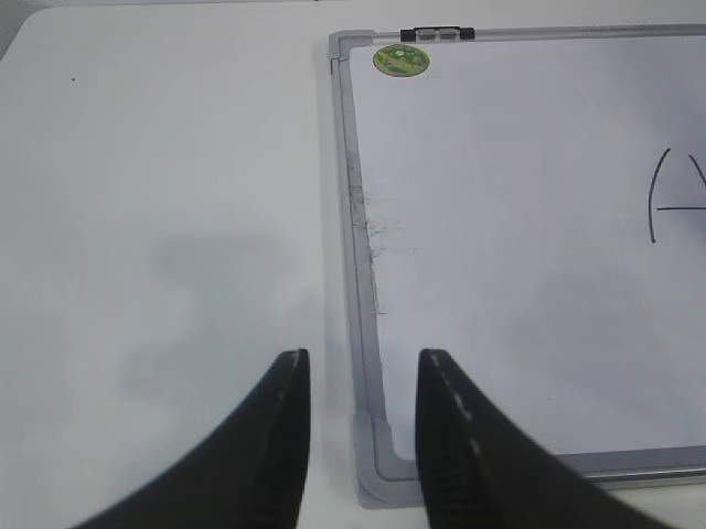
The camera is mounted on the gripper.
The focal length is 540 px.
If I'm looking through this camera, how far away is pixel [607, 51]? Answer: Around 21.9 inches
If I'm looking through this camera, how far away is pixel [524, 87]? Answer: Around 20.3 inches
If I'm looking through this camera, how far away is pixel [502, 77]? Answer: Around 20.7 inches
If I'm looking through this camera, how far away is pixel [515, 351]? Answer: Around 13.3 inches
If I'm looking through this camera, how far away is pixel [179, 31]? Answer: Around 22.7 inches
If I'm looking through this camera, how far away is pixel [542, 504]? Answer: Around 2.6 inches
